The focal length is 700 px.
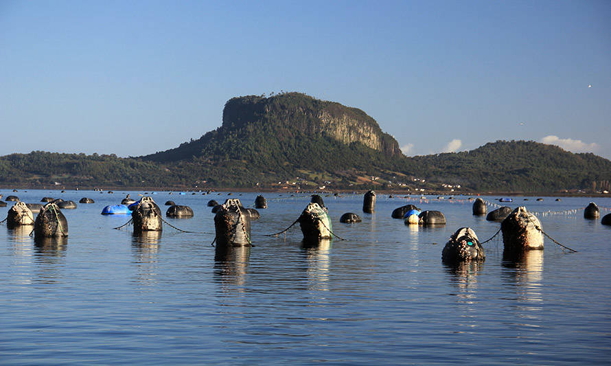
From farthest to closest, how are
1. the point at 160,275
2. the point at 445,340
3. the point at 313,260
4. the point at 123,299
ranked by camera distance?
the point at 313,260, the point at 160,275, the point at 123,299, the point at 445,340

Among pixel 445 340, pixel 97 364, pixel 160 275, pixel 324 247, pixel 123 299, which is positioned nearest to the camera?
pixel 97 364

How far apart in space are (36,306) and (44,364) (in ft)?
22.4

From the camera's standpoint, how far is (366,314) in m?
19.8

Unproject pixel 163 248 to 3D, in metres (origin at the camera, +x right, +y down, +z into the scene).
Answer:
(-8.25, 3.82, 40.47)

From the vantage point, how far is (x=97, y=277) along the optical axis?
89.2 ft

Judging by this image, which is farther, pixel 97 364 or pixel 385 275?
pixel 385 275

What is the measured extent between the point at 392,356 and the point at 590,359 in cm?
421

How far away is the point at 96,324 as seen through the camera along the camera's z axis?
17.7 metres

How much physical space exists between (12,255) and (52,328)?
19.0 metres

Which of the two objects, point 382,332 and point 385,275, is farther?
point 385,275

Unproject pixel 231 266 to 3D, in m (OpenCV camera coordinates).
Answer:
(-3.37, 3.76, 31.64)

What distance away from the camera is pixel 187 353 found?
1485 centimetres

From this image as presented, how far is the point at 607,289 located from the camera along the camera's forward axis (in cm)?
2578

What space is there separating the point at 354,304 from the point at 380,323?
3144 millimetres

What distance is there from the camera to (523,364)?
565 inches

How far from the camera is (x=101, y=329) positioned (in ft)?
55.9

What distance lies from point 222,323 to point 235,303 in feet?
10.3

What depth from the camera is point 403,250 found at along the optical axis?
136ft

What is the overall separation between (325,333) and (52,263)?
18.8 meters

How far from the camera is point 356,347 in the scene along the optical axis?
1557 cm

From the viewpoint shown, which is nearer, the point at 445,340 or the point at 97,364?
the point at 97,364

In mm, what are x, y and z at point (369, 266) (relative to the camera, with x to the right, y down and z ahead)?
(2970, 3917, 32688)
